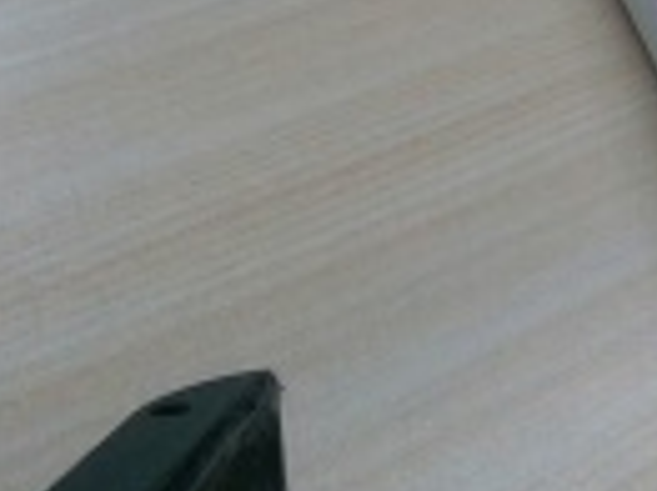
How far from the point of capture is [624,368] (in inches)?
6.27

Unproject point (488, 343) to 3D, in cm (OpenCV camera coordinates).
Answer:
(2.4, 1.5, 16.3)

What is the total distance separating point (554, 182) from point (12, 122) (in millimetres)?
86

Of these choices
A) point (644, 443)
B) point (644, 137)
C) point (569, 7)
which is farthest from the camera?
point (569, 7)

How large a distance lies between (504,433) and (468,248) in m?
0.03

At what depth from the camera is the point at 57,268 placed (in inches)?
6.78

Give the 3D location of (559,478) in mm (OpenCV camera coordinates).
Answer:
(32, 32, 148)

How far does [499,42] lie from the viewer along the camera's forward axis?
8.10 inches

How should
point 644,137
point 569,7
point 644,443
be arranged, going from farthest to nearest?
point 569,7, point 644,137, point 644,443

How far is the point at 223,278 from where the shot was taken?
171 millimetres

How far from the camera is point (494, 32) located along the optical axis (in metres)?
0.21

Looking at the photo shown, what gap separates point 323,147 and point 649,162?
5.6 cm

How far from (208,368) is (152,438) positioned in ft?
0.24

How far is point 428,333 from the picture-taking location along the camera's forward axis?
0.16 meters

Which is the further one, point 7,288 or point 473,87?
point 473,87

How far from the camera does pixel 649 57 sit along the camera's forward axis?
204 millimetres

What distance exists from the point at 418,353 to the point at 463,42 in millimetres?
70

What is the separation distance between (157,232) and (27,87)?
3.7 cm

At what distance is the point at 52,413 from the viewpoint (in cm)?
15.6

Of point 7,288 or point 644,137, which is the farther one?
point 644,137

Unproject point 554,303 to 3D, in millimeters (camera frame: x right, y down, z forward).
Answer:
(35, 9, 167)

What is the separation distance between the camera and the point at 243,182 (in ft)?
0.60

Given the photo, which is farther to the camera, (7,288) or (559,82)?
(559,82)
